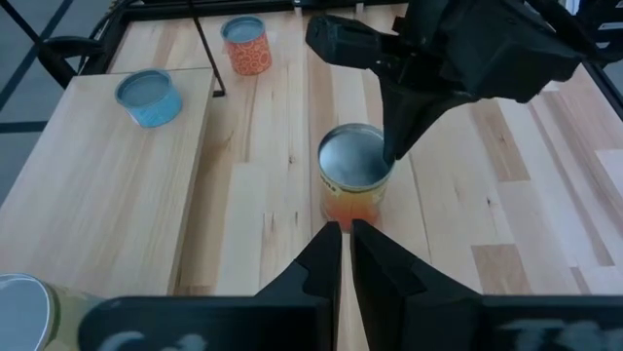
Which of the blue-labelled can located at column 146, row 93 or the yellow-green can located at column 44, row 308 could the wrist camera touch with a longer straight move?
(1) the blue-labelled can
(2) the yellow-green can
1
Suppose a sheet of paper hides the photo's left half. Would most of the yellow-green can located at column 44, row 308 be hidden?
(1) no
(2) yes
2
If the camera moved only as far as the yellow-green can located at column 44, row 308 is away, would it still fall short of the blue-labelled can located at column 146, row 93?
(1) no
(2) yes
2
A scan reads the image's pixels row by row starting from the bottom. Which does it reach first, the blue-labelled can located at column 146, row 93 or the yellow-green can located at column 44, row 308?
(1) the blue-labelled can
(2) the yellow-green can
2
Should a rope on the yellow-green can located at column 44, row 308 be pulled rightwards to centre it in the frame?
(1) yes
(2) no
1
